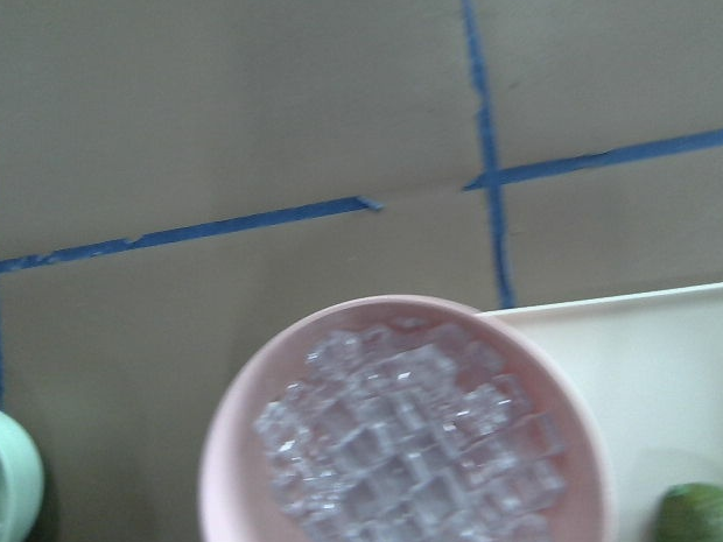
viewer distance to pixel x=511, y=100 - 0.355 meters
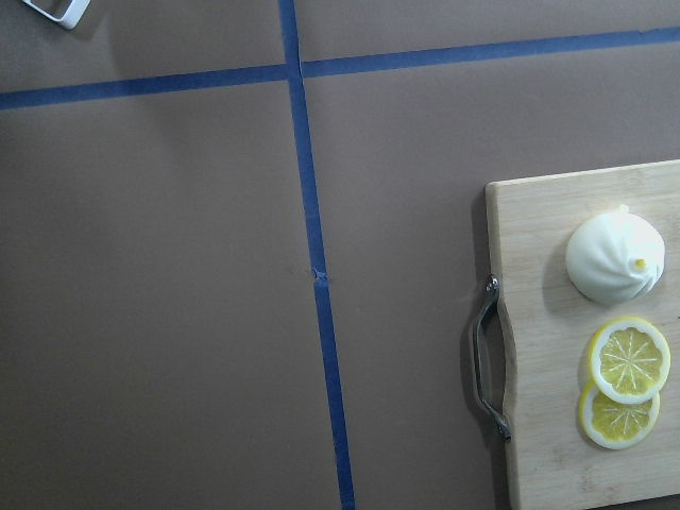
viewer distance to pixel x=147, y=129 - 0.310 meters
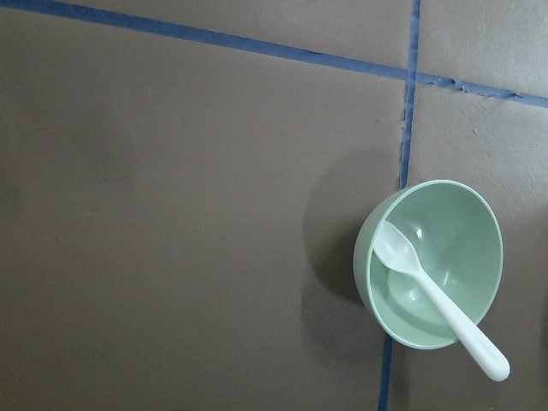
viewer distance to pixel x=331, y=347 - 0.347 meters
